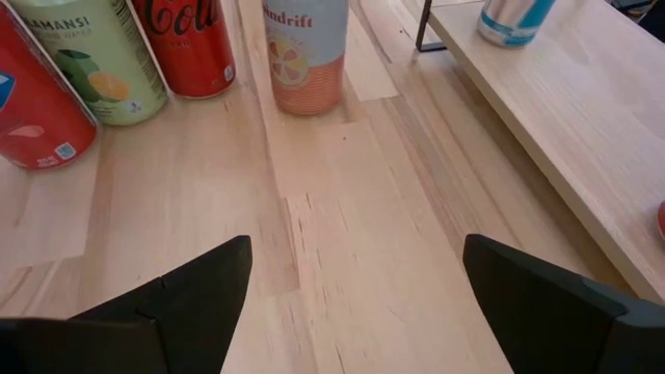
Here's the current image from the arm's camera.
### If I tell a helper to swap the red Fanta can @ (47,124) with the blue can @ (511,20), in which direction would they carry the red Fanta can @ (47,124) across the image, left or right?
Right

### If you pull the red Fanta can @ (47,124) toward the centre of the photo, on which side of it are you, left or right?
Right

### If the image were rotated a full 360 degrees, which side would the green calamansi can @ (86,31) be on, left or right?
Left

### Quick one, camera's view: which side of the red Coca-Cola can @ (183,24) is closer to the gripper, right or left?
Right

### If the green calamansi can @ (86,31) were slid right in the camera's view with the gripper held still, would the two get closer?
Yes

### Someone sharing the camera's viewpoint is told to glance toward the red Coca-Cola can @ (183,24). With 12 o'clock straight ahead, should they glance nearer 3 o'clock or 9 o'clock?
9 o'clock

